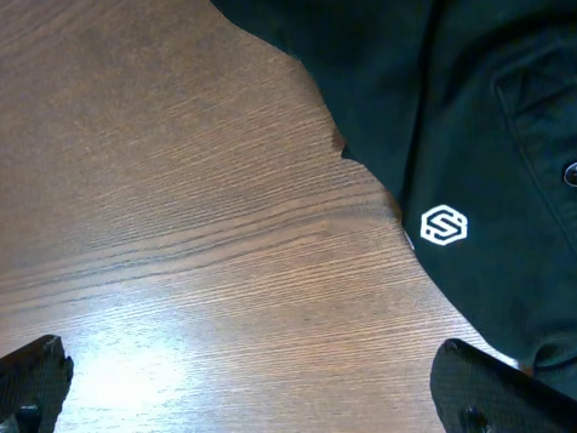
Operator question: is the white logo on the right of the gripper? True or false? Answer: true
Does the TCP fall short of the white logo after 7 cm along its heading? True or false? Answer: true
